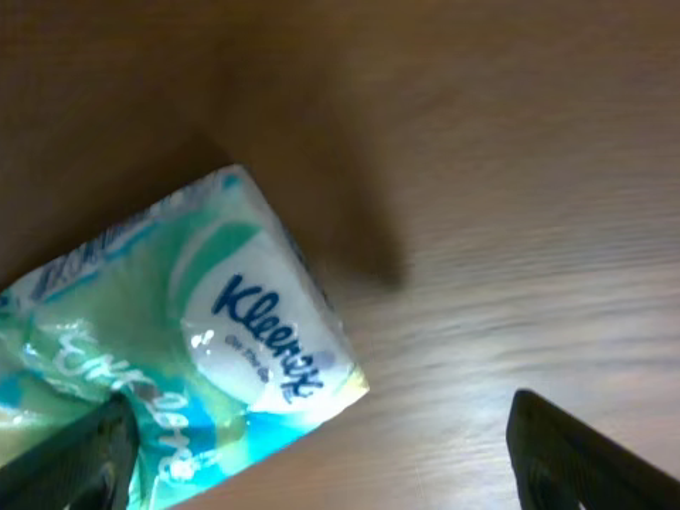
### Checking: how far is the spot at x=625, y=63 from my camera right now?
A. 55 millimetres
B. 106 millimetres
B. 106 millimetres

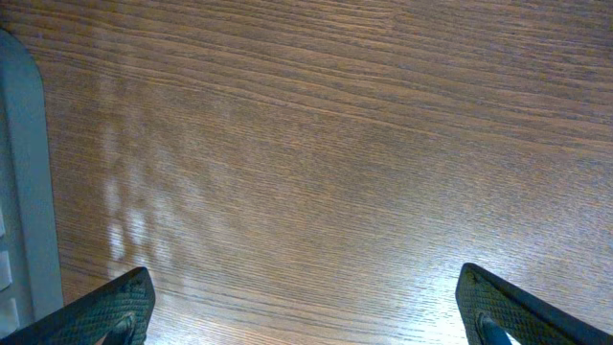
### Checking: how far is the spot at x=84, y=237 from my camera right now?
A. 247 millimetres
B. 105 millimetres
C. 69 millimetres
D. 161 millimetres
A. 247 millimetres

